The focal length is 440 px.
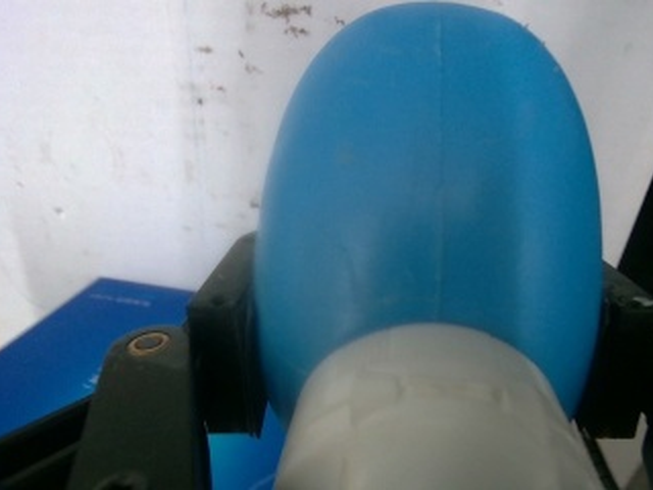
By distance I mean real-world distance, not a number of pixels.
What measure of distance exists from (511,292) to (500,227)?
10 mm

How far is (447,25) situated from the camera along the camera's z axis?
77mm

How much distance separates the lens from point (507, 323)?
6.7 cm

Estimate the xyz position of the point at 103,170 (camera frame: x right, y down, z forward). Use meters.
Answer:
(-0.158, -0.053, 0.326)

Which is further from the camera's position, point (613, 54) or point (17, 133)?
point (17, 133)

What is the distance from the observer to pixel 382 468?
4.6cm

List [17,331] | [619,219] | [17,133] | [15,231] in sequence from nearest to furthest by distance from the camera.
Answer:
[619,219], [17,133], [15,231], [17,331]

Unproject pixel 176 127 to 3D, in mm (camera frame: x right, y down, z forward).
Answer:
(-99, -78, 302)

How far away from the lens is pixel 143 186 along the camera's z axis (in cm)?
32.6

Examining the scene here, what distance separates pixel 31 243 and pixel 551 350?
401mm

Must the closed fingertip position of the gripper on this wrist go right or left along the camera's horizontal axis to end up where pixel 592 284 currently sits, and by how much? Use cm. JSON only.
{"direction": "right", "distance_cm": 2.6}

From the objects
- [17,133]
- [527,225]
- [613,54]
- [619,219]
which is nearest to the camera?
[527,225]

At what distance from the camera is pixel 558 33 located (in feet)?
0.79

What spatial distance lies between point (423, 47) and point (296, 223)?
0.04 meters

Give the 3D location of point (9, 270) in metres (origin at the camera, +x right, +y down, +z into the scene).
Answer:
(-0.260, 0.021, 0.381)

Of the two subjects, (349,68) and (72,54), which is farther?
(72,54)

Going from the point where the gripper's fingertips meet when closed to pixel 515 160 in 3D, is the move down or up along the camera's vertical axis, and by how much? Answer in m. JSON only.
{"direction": "up", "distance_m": 0.020}

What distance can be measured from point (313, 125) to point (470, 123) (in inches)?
1.04

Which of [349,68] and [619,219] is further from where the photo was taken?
[619,219]

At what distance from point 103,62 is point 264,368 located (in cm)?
28.6

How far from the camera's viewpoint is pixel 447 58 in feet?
0.24

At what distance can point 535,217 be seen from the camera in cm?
6.7

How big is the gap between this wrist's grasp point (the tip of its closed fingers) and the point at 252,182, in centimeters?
21.6

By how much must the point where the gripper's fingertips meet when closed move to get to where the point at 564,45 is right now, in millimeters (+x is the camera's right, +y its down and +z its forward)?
(117, -120, 130)

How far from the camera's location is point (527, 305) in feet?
0.22

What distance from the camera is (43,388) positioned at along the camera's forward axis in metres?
0.26
